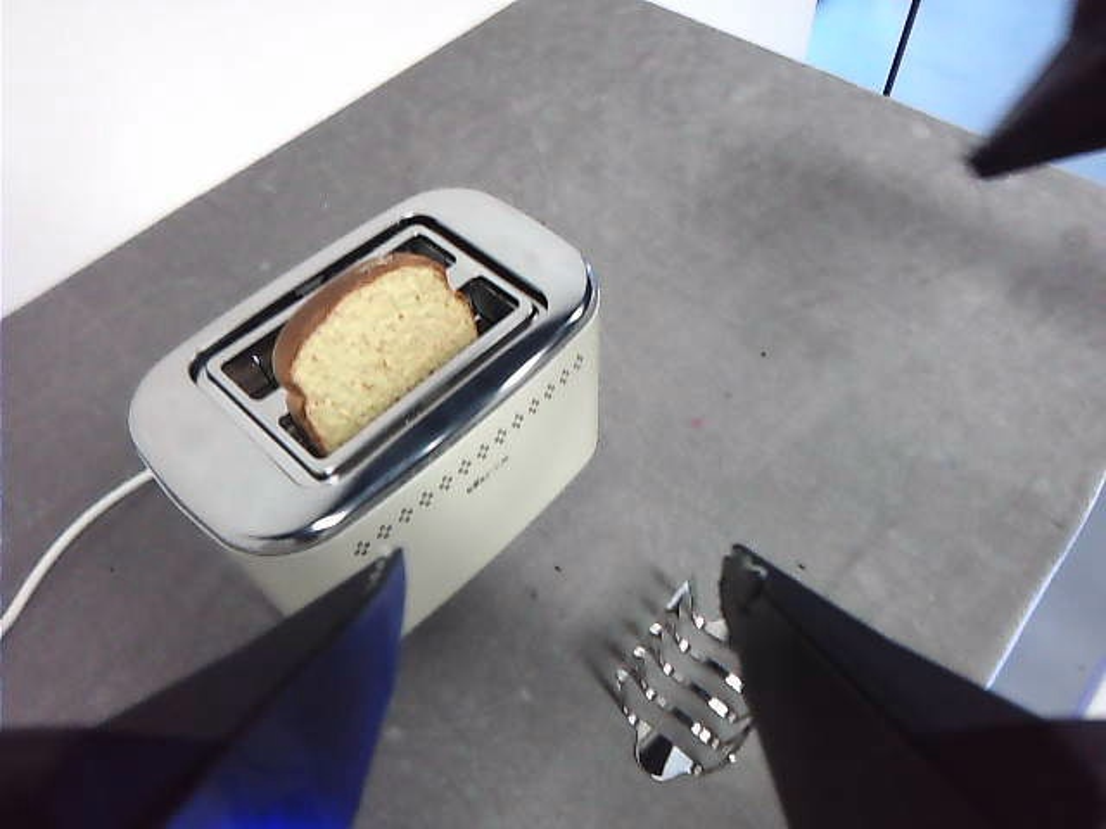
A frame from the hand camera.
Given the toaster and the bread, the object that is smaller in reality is the bread.
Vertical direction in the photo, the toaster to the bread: up.
